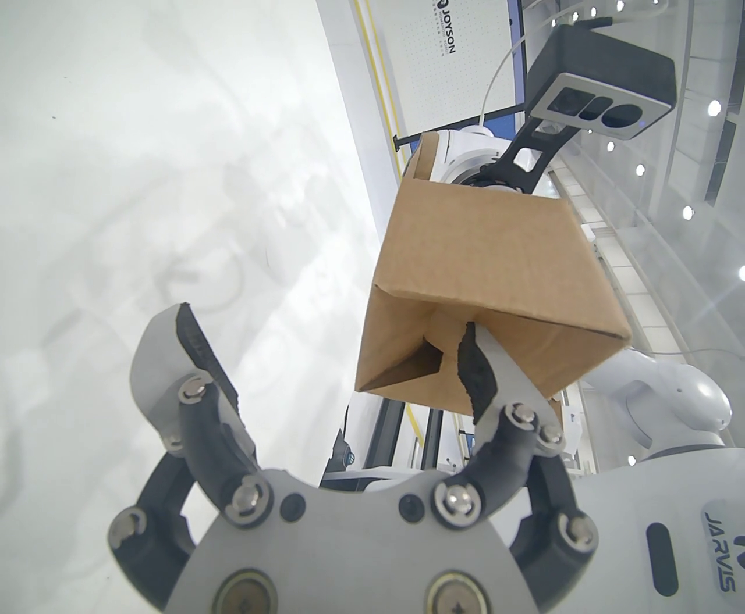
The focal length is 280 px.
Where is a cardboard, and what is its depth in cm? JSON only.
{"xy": [510, 263], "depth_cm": 9.4}
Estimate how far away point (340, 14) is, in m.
1.817
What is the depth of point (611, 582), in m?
0.258
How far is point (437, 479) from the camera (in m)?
0.060
